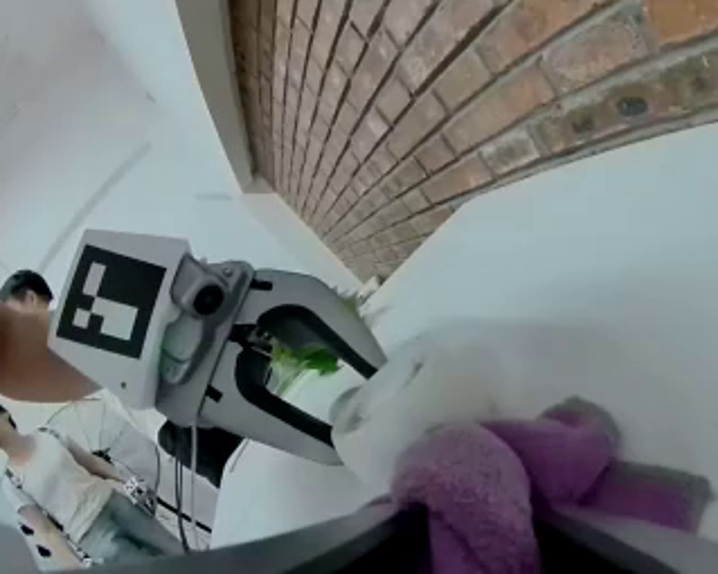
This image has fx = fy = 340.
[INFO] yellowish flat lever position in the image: not visible
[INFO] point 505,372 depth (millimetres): 166
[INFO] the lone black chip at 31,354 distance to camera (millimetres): not in this picture
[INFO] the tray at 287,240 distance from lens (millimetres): not in this picture
